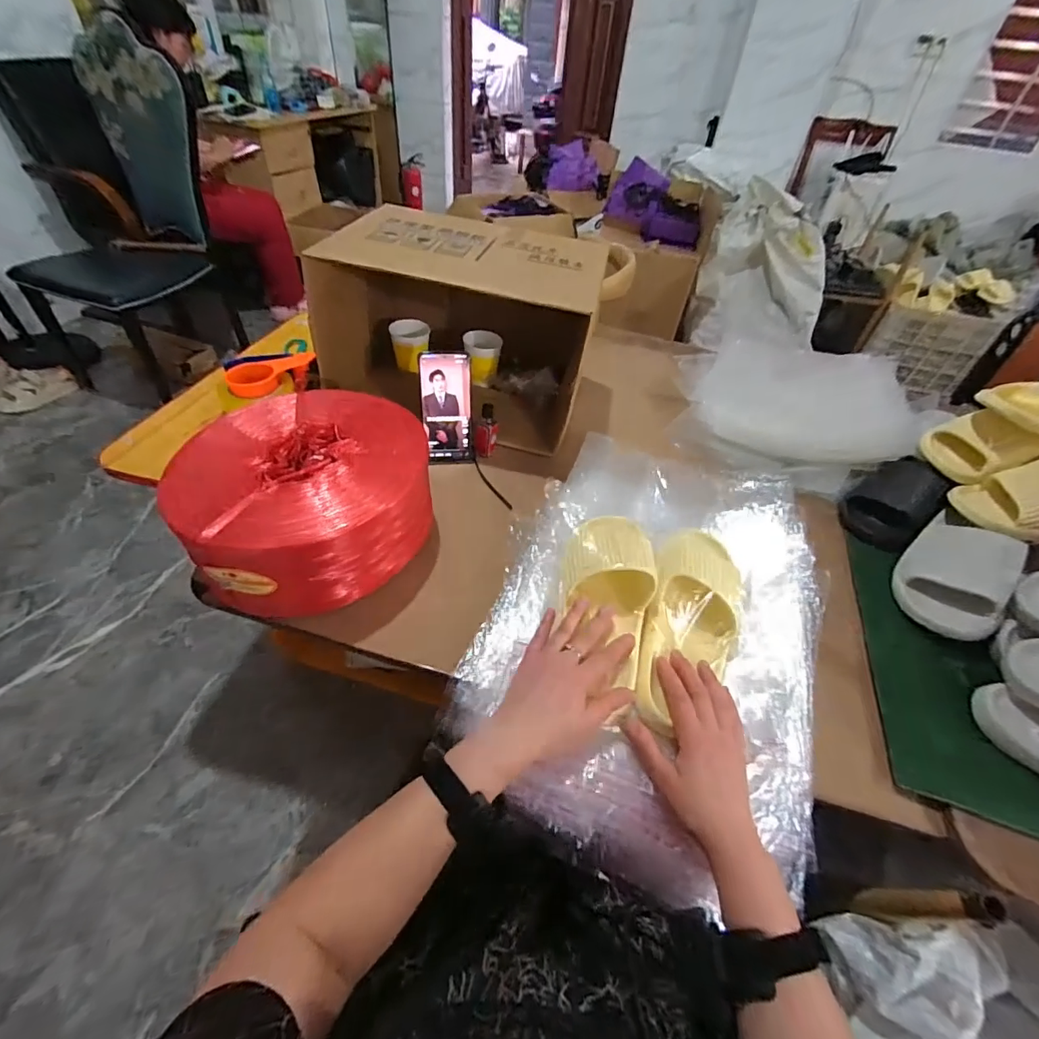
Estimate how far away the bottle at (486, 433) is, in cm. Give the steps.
Edge pixels: (489, 402), (483, 457)
Actual size parallel to the image plane ≈ 8.5 cm
Size in the image = sqrt((489 - 483)^2 + (457 - 402)^2) = 55 px
Focal length ≈ 470 px
Depth = focal length * actual size / size in the image = 470 * 8.5 / 55 = 72.6 cm
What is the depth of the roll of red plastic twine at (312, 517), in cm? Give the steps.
Edge pixels: (156, 499), (431, 499)
Actual size parallel to the image plane ≈ 33.8 cm
Size in the image = 431 - 156 = 275 px
Depth = focal length * actual size / size in the image = 470 * 33.8 / 275 = 57.8 cm
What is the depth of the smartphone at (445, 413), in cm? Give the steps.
Edge pixels: (444, 353), (446, 461)
Actual size parallel to the image plane ≈ 16.0 cm
Size in the image = sqrt((446 - 444)^2 + (461 - 353)^2) = 108 px
Depth = focal length * actual size / size in the image = 470 * 16.0 / 108 = 69.6 cm
